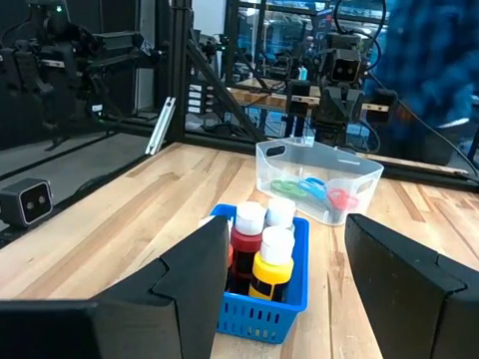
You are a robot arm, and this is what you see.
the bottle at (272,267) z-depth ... 26 cm.
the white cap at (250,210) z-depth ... 30 cm.
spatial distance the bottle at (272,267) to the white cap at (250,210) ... 6 cm.
